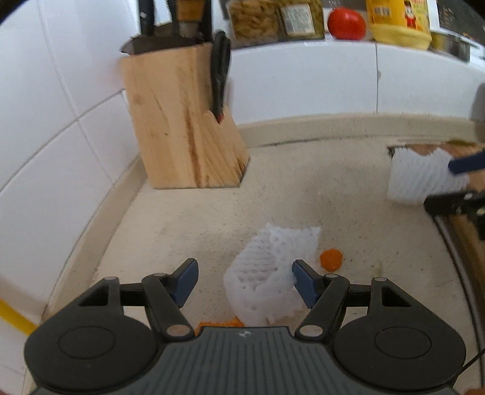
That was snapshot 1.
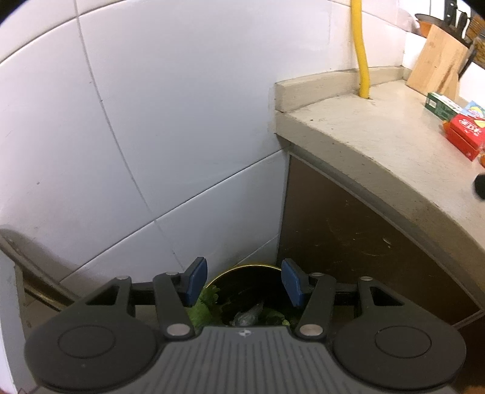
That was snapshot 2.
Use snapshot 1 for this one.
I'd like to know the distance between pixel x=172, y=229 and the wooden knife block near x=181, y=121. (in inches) 5.4 in
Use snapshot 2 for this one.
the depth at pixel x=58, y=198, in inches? 6.6 in
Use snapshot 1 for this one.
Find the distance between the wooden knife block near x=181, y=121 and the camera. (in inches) 10.0 in
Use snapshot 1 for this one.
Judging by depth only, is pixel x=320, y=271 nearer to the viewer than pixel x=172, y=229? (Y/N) Y
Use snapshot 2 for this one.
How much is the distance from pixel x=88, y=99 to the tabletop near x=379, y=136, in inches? 12.5 in
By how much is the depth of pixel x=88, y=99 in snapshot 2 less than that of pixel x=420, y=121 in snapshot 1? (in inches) 6.3 in
